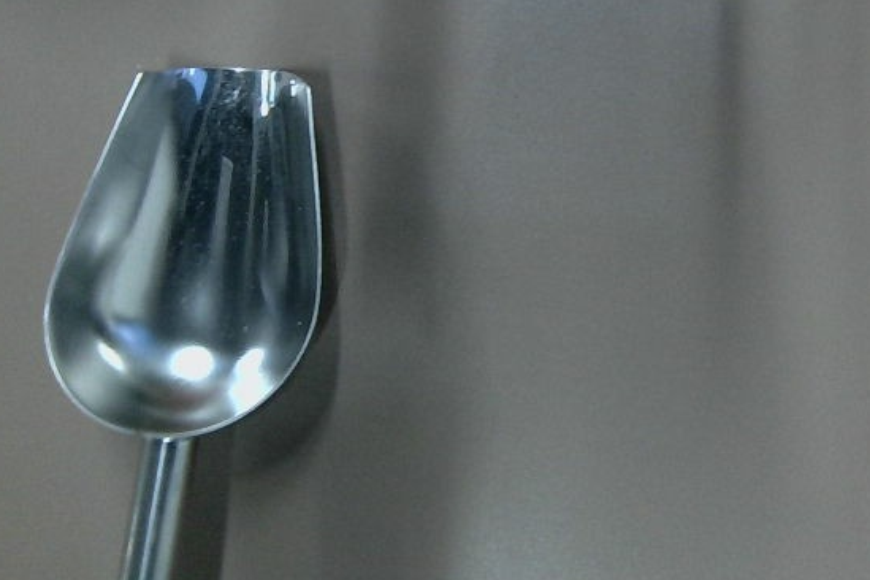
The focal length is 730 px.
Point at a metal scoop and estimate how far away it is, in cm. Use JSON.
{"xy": [181, 300], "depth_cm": 27.2}
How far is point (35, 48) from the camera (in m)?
0.311
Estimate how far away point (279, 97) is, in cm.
29.3
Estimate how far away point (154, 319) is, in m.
0.269
